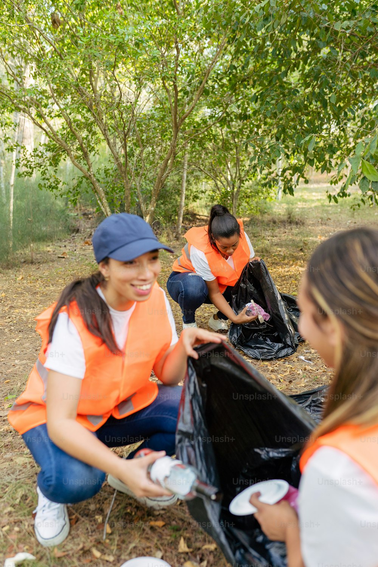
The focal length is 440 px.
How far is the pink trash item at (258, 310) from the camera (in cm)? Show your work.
Edge pixels: (246, 304), (266, 321)
True size ≈ 20.6 cm
Size in pixels = sqrt((266 - 246)^2 + (321 - 304)^2) = 26 px
Distance = focal length * true size / size in pixels = 440 * 20.6 / 26 = 348.6 cm
